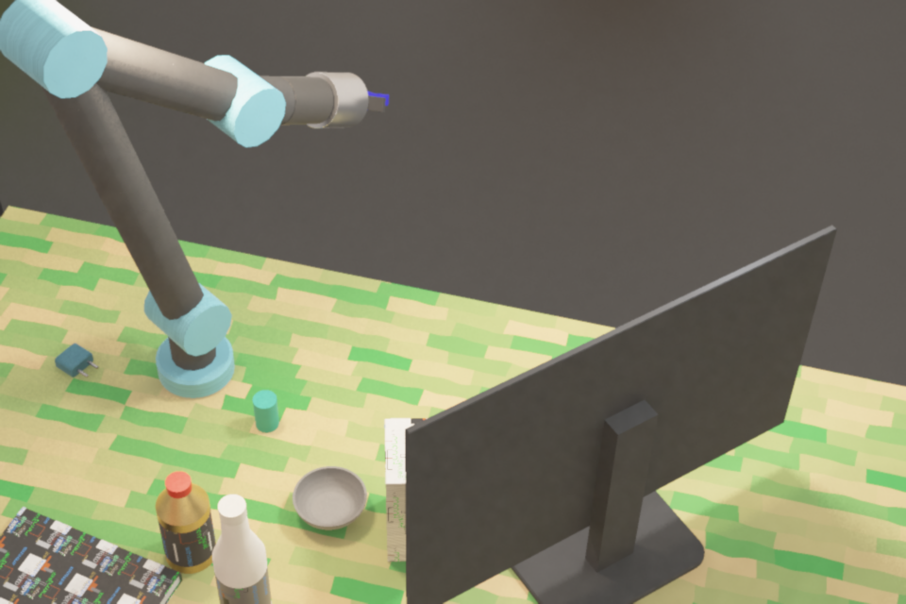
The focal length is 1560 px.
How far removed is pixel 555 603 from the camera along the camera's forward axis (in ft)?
6.133

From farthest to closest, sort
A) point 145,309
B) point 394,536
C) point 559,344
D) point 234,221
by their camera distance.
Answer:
point 234,221, point 559,344, point 145,309, point 394,536

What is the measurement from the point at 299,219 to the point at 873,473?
1552 mm

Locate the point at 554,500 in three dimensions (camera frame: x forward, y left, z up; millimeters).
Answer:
(1778, -116, -226)

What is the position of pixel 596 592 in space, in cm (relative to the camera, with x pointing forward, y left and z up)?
(188.1, -17.3, -35.0)

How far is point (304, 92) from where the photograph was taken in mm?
1915

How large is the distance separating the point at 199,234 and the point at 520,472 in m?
1.666

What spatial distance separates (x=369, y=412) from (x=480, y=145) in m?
1.439

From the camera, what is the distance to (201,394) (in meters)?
2.080

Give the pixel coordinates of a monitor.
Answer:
[607,443]

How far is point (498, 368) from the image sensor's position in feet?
7.004

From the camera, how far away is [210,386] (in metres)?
2.078

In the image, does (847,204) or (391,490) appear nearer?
(391,490)

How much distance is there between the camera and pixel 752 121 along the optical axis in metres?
3.493

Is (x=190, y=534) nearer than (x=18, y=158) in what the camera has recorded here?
Yes

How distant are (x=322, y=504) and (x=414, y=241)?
1.303 metres

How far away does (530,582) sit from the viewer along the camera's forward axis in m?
1.889

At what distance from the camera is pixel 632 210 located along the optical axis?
3286mm
